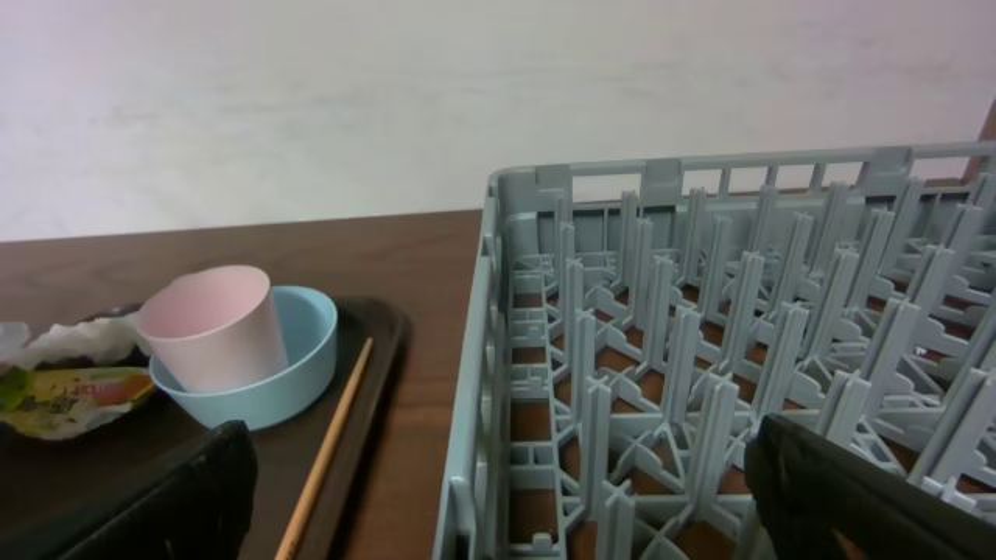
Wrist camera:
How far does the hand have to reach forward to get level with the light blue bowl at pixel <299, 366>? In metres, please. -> around 0.188 metres
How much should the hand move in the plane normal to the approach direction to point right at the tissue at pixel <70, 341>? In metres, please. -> 0.323 metres left / 0.130 metres down
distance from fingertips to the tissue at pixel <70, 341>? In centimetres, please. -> around 42.9 centimetres
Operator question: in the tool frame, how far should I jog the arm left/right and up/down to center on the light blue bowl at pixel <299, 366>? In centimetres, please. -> 12.1 centimetres left / 10.8 centimetres down
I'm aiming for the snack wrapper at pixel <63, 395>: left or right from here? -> left
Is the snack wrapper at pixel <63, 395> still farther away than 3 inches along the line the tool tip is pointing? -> yes
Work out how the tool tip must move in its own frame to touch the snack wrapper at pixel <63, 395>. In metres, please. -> 0.297 metres left / 0.145 metres down / 0.205 metres forward
